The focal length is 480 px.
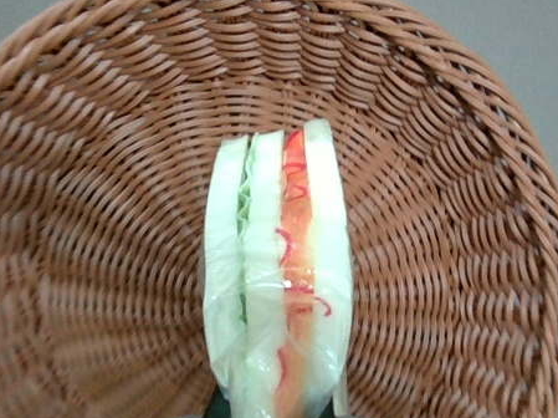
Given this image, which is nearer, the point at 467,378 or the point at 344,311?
the point at 344,311

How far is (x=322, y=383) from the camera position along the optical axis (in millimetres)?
134

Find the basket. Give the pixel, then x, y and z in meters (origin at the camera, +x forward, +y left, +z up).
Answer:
(75,271), at (0.250, 0.103, -0.032)

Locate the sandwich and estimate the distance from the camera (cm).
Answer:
(277, 297), 14.2 cm

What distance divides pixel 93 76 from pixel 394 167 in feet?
0.477

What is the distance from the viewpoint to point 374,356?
24.3 cm

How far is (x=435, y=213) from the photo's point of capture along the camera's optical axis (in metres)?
0.242

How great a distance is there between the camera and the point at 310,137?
0.560 ft

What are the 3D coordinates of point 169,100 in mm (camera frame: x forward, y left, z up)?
(245, 53, 53)

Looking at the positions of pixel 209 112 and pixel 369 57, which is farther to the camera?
pixel 209 112

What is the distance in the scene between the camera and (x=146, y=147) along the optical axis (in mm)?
248

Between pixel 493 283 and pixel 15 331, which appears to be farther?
pixel 15 331

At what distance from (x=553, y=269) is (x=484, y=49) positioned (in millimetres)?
125

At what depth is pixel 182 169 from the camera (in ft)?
0.810

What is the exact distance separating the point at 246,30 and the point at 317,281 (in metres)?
0.126

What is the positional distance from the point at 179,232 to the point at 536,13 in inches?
8.62

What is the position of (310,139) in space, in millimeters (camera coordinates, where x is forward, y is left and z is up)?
(170, -11, 24)

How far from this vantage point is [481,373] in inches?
8.84

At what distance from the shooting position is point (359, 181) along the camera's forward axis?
240 mm
